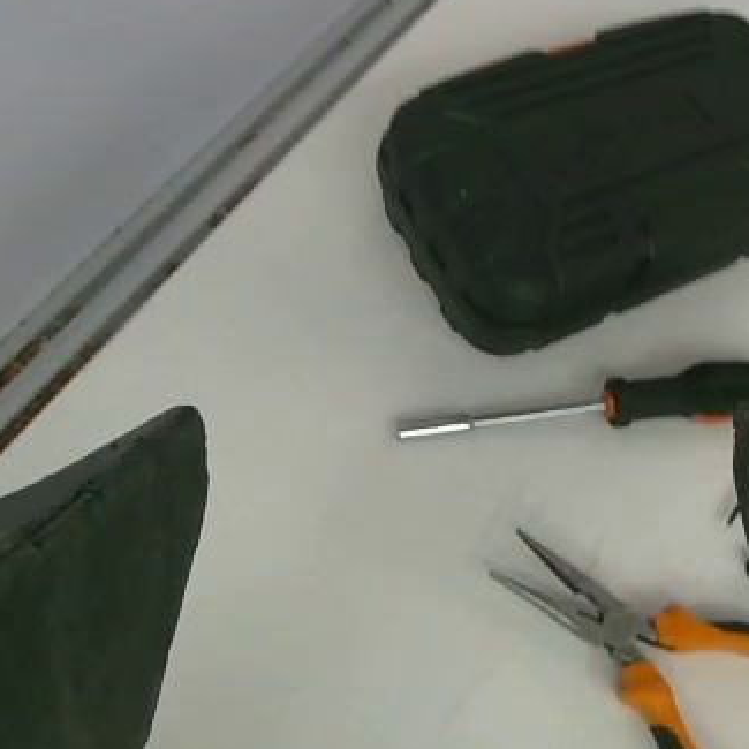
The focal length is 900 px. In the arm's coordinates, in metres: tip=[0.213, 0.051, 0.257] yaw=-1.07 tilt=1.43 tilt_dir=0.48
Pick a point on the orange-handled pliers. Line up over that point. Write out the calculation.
Orange-handled pliers: at (653, 681)
Going straight down, the gripper lands at: (380, 691)
Gap right in the picture ≈ 0.110 m
Gap up in the picture ≈ 0.003 m
Picture right, in the arm's axes = (cos(yaw), sin(yaw)) = (cos(-1.07), sin(-1.07)) = (0.480, -0.877)
Picture up, in the arm's axes = (-sin(yaw), cos(yaw)) = (0.877, 0.480)
Move = gap right × picture right + gap up × picture up = 0.110 × (0.480, -0.877) + 0.003 × (0.877, 0.480) = (0.055, -0.095) m
New position = tip + move = (0.213, 0.051) + (0.055, -0.095) = (0.268, -0.044) m
Distance to move = √(0.055² + (-0.095)²) = 0.110 m
Lined up before moving (within 0.02 m)? 0.110 ≥ 0.02, so no
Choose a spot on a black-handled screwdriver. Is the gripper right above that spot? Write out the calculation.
Black-handled screwdriver: at (694, 390)
Going straight down, the gripper lands at: (380, 691)
Gap right in the picture ≈ 0.141 m
Gap up in the picture ≈ 0.133 m
Picture right, in the arm's axes = (cos(yaw), sin(yaw)) = (cos(-1.07), sin(-1.07)) = (0.480, -0.877)
Picture up, in the arm's axes = (-sin(yaw), cos(yaw)) = (0.877, 0.480)
Move = gap right × picture right + gap up × picture up = 0.141 × (0.480, -0.877) + 0.133 × (0.877, 0.480) = (0.184, -0.060) m
New position = tip + move = (0.213, 0.051) + (0.184, -0.060) = (0.397, -0.009) m
Distance to move = √(0.184² + (-0.060)²) = 0.194 m
Lined up (within 0.02 m)? 0.194 ≥ 0.02, so no
